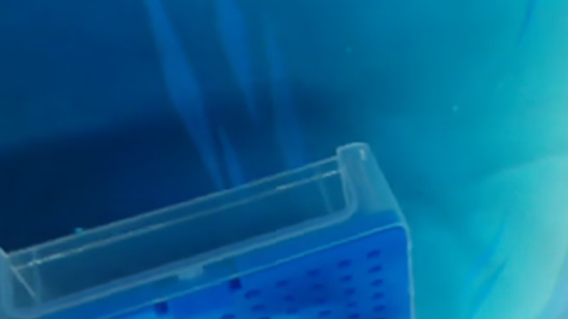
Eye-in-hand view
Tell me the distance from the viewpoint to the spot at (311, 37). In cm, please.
21
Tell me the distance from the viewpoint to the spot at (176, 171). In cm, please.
23
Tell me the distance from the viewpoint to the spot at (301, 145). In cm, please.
24
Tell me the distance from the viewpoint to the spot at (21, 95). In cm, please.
20
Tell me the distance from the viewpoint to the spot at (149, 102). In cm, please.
21
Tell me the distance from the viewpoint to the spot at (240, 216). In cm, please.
24
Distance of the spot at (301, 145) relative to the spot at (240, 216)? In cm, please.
3
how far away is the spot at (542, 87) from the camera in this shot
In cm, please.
25
